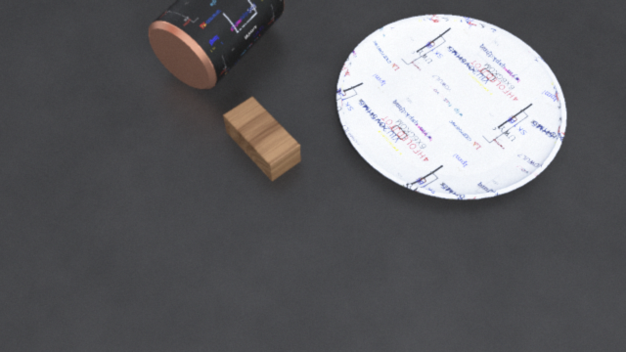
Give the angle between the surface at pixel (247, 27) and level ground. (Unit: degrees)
72 deg

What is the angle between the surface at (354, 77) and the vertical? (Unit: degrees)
69 deg

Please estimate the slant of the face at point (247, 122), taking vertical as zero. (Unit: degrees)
90 deg

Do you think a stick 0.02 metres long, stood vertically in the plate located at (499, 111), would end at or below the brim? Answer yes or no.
no

